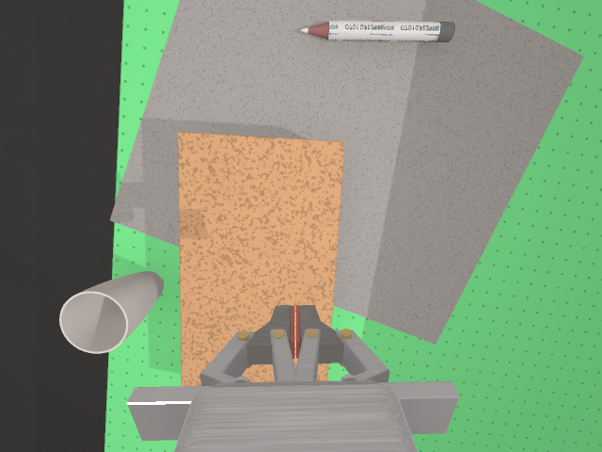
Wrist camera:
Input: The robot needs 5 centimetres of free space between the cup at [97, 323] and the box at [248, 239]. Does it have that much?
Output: Nope.
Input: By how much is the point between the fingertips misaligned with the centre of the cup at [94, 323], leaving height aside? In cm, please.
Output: 16 centimetres.
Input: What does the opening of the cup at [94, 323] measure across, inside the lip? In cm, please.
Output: 5 centimetres.
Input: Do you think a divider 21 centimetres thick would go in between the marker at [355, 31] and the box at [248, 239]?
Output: Nope.
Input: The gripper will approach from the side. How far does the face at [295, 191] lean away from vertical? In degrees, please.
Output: 90 degrees.
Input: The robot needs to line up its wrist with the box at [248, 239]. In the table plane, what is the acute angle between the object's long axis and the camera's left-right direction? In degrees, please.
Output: 87 degrees.
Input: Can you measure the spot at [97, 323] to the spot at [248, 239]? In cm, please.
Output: 16 centimetres.
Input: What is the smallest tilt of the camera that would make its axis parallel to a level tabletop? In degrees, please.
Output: 81 degrees.
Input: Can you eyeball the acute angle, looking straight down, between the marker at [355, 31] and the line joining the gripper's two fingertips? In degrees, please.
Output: 0 degrees.
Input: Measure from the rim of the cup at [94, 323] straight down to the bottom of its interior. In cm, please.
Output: 8 centimetres.
